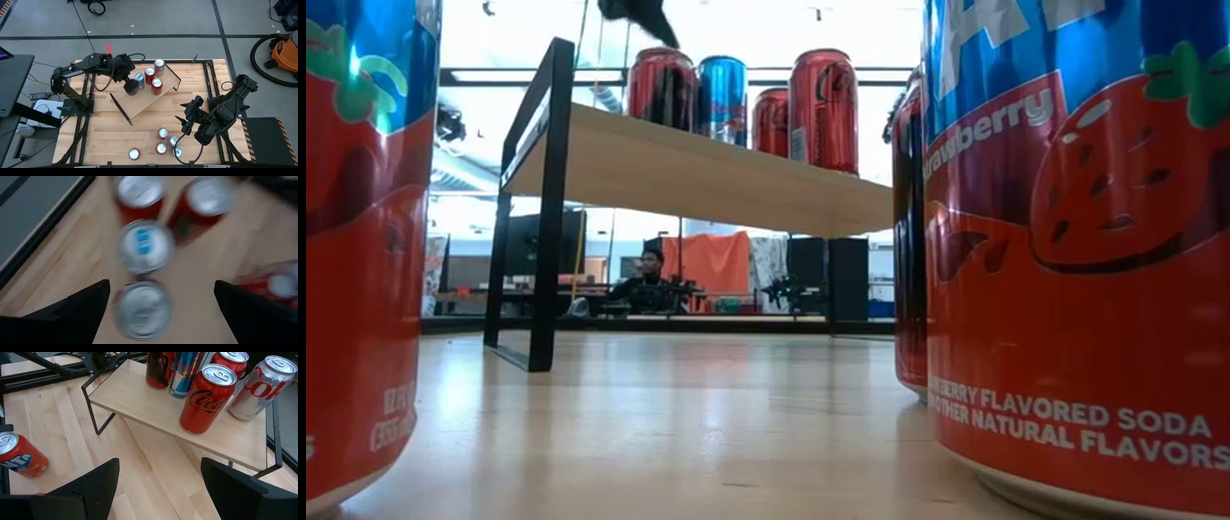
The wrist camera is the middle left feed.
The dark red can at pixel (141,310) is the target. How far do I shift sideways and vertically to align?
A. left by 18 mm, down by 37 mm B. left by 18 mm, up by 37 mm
A
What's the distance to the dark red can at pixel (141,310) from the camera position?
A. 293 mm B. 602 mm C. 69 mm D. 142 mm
D
